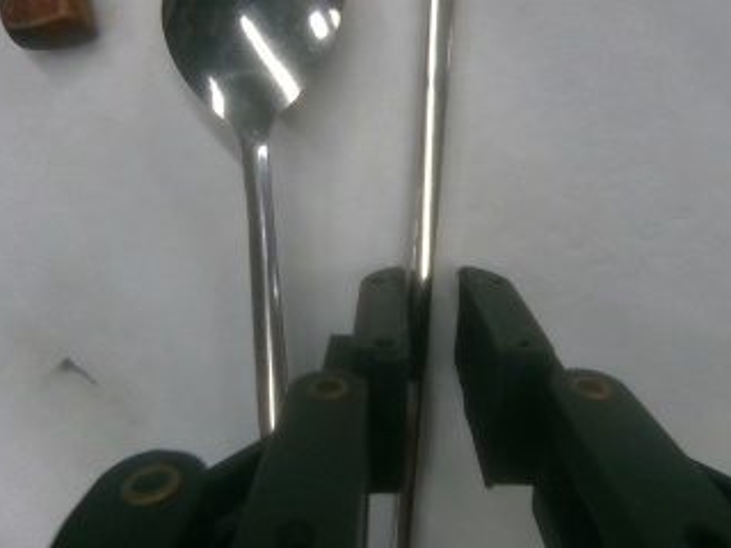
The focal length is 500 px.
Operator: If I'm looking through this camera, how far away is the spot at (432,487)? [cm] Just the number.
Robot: 11.4
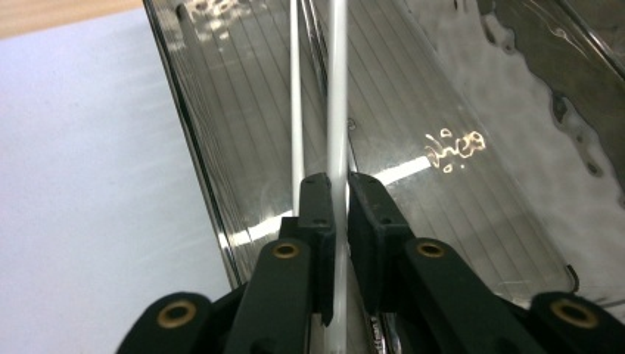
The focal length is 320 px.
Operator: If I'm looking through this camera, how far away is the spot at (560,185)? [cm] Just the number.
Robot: 15.4
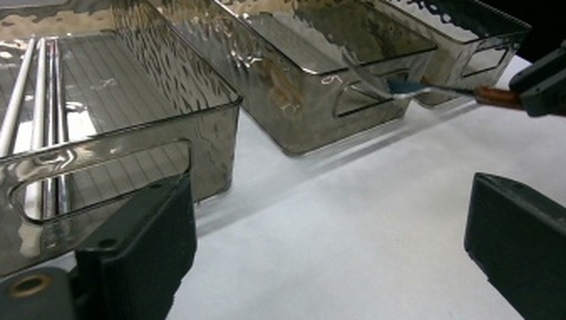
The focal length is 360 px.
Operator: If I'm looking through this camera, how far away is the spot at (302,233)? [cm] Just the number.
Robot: 24.1
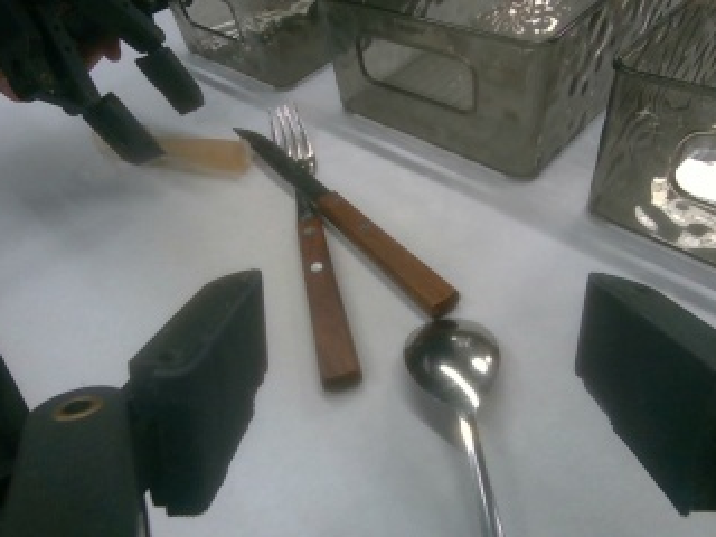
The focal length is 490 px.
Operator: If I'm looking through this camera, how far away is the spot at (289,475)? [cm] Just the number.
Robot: 17.7
